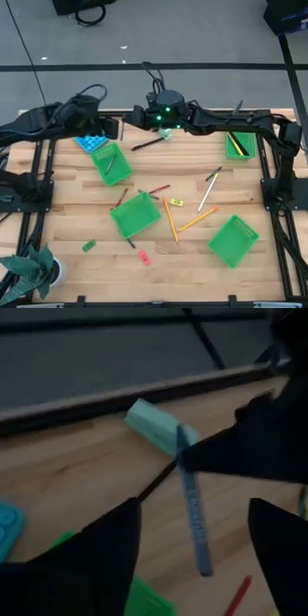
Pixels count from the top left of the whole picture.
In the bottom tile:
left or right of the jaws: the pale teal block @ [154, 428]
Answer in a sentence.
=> The pale teal block @ [154, 428] is positioned to the gripper's left.
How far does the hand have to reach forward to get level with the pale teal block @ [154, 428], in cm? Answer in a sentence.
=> Only counting the approach direction, the pale teal block @ [154, 428] is forward of the fingertip plane by 31.5cm.
